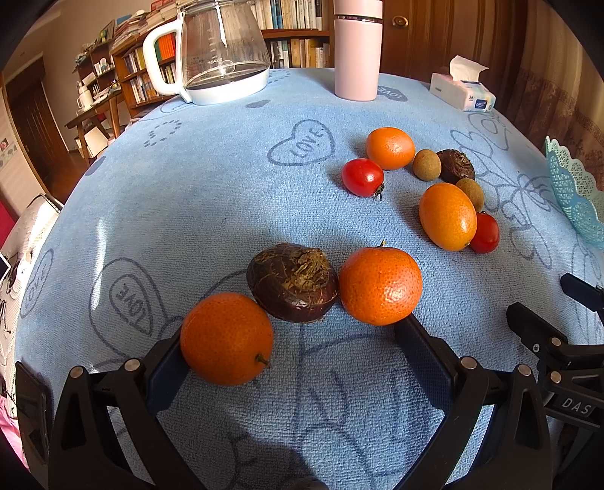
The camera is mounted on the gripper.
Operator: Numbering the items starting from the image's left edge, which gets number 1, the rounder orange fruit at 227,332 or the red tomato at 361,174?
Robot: The rounder orange fruit.
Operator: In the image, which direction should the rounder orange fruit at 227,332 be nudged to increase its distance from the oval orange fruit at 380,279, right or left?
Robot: Left.
